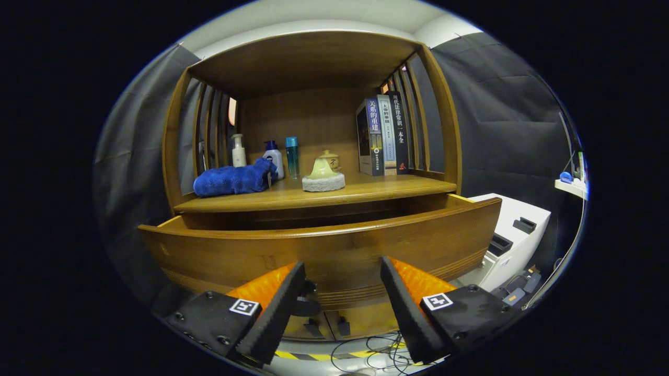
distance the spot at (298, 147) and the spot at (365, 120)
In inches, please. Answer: 10
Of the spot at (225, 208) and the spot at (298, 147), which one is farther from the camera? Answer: spot at (298, 147)
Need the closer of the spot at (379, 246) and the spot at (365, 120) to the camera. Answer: spot at (379, 246)
